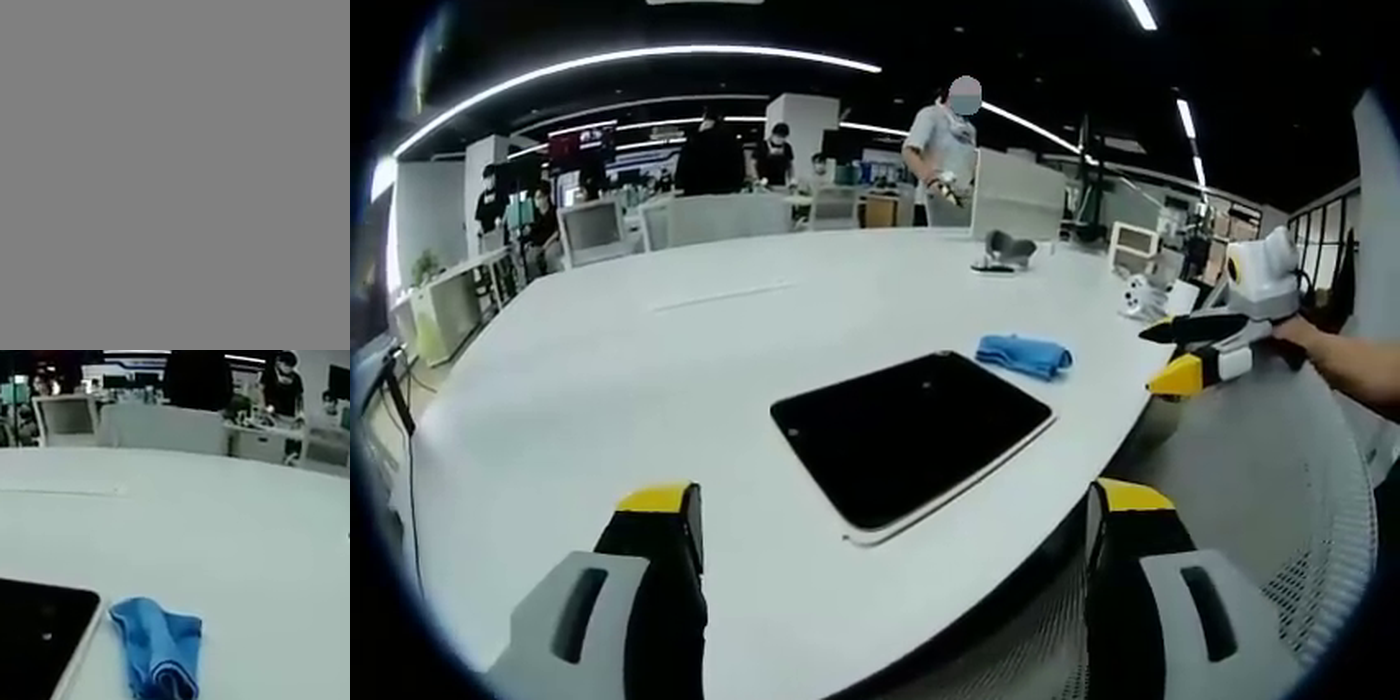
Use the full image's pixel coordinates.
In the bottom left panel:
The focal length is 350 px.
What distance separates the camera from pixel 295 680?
0.24m

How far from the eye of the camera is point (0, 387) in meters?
3.70

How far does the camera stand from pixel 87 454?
1.09 meters

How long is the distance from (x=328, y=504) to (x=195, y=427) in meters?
0.61

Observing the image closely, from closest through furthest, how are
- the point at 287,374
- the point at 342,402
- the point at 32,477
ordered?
the point at 32,477, the point at 342,402, the point at 287,374

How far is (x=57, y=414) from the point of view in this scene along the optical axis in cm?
219.2

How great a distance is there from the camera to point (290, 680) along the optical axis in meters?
0.24

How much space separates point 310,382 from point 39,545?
5.90 meters

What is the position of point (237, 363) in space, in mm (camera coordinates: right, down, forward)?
(1320, -2962, 6014)

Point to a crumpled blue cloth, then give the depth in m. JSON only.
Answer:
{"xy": [160, 648], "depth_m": 0.217}

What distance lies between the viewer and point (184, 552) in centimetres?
44.0

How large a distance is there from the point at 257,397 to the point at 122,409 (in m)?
3.35

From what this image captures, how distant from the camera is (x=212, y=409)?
2.38 metres

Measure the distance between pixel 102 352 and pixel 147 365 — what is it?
11.162 feet

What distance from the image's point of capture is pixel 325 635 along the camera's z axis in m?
0.30

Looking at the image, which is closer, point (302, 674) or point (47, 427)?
point (302, 674)

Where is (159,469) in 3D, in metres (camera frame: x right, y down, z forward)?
(-0.037, -0.145, 0.910)

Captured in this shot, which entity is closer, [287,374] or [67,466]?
[67,466]
